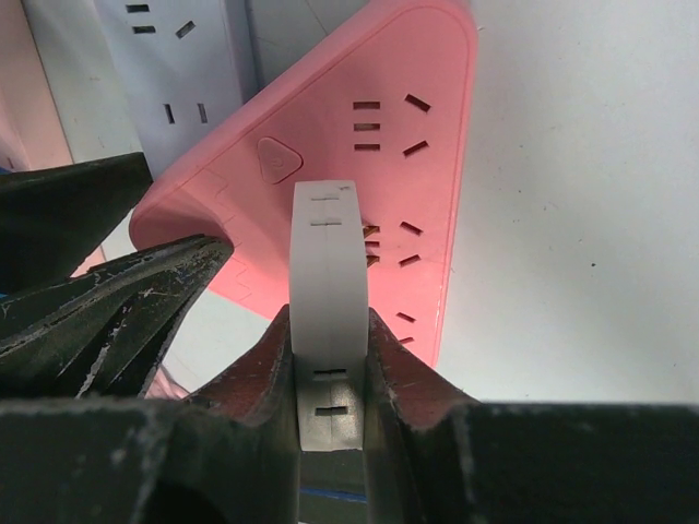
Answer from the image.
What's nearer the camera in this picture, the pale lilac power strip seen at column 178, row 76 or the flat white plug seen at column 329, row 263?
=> The flat white plug, by the look of it.
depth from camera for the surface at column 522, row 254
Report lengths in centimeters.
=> 18.1 centimeters, roughly.
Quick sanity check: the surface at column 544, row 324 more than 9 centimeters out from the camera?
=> Yes
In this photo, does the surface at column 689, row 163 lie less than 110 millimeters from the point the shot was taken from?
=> No
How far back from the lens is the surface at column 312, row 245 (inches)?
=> Somewhere near 4.3 inches.
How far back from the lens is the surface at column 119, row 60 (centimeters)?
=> Estimated at 15.9 centimeters.
